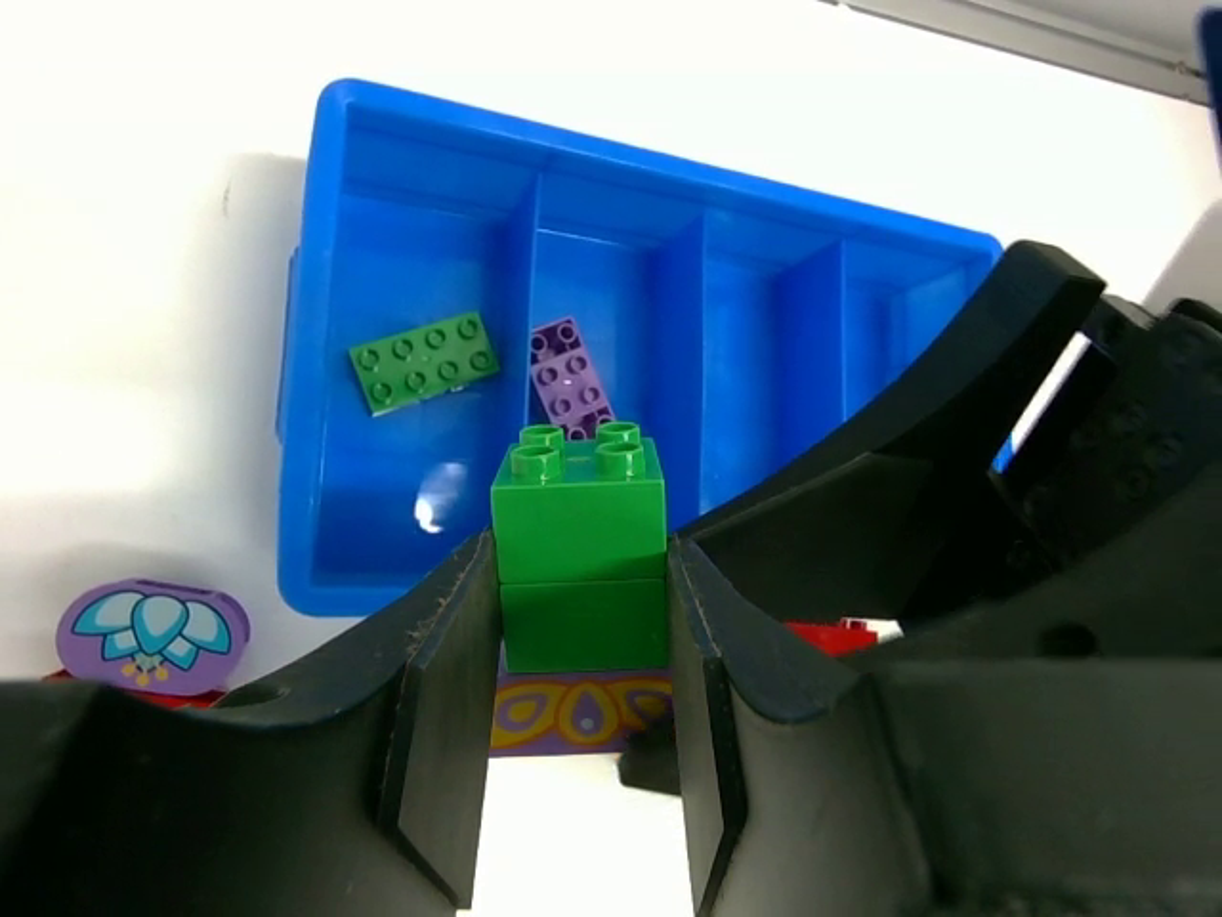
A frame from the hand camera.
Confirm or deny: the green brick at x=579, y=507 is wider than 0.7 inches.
yes
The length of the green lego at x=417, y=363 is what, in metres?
Around 0.06 metres long.
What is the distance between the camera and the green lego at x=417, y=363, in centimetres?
I'd say 35 centimetres.
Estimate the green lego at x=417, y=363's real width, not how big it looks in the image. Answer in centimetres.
I'd say 3 centimetres.
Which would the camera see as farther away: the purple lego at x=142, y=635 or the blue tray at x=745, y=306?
The blue tray sits farther back.
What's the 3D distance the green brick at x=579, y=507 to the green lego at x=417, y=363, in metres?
It's about 0.23 metres.
